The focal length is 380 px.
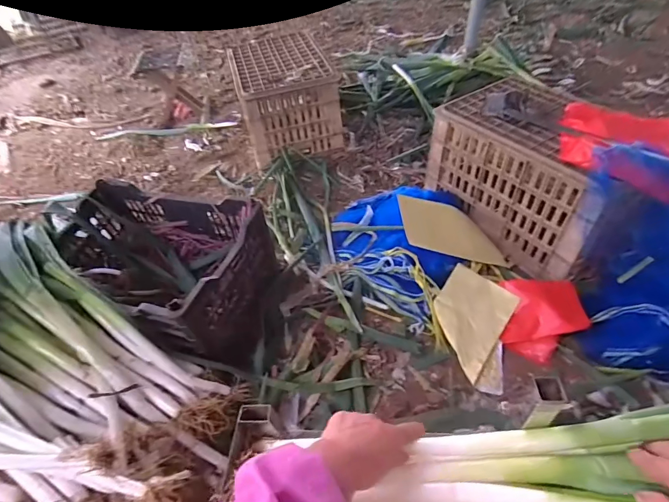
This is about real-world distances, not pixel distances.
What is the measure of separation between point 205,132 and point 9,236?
95.2 cm

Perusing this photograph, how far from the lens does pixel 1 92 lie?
2082 millimetres

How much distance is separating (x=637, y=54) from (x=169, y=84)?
2167 millimetres

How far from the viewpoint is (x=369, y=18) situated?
240.5cm

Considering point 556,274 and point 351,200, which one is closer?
point 556,274

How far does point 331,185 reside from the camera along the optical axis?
1306 millimetres

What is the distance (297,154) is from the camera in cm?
133.2

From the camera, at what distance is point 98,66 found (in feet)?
7.241

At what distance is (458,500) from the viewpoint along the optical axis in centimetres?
39.6

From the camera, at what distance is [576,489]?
378 mm

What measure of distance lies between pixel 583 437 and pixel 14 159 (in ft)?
6.877

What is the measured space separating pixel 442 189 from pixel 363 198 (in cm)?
25.2

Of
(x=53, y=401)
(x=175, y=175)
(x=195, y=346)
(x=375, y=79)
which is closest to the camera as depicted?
(x=53, y=401)

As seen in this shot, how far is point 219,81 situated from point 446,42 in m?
1.218

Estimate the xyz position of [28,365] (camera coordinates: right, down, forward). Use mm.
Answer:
(-535, 201, 669)

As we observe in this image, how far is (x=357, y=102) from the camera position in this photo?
162.8cm

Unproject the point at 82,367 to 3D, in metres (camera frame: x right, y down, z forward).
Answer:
(-0.461, 0.213, 0.701)

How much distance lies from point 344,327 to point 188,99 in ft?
4.377

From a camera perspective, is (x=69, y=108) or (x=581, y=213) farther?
(x=69, y=108)

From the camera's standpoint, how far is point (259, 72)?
129.8cm

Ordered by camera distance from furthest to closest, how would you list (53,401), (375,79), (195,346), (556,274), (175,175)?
1. (375,79)
2. (175,175)
3. (556,274)
4. (195,346)
5. (53,401)

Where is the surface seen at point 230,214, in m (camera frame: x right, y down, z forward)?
(-0.248, -0.088, 0.913)

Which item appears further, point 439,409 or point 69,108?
point 69,108
